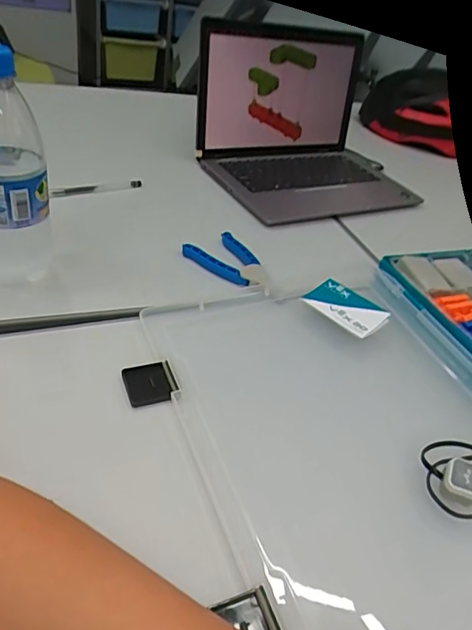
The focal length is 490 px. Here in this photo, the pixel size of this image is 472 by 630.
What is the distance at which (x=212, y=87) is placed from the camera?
62.5 cm

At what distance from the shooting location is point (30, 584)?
228 millimetres

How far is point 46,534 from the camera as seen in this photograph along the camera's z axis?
251mm

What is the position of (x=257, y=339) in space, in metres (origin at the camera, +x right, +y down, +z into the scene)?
(0.021, 0.024, 0.480)

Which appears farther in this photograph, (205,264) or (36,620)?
(205,264)

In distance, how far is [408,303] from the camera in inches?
19.06

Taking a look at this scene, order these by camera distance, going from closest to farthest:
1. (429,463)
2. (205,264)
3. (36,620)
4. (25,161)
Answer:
1. (36,620)
2. (429,463)
3. (25,161)
4. (205,264)

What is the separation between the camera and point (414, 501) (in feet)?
1.444

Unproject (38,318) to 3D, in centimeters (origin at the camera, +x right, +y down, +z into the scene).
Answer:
(-17.6, 0.3, 43.9)

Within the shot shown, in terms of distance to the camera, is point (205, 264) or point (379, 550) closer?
point (379, 550)

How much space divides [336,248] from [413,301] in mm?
109

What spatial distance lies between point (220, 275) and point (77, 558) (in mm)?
323

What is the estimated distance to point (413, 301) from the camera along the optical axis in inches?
19.03

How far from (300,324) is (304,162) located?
1.180 feet

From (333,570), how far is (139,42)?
5.791 feet

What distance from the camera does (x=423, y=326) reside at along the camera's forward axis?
1.531ft

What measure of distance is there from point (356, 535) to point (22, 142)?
481 mm

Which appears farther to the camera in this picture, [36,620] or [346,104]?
[346,104]

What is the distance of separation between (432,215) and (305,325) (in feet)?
1.165

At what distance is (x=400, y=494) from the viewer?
0.448 metres

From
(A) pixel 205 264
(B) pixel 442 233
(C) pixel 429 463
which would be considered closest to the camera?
(C) pixel 429 463

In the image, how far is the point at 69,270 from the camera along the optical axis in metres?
0.525

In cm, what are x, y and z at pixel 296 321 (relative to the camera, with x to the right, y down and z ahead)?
(6.0, 0.7, 48.9)
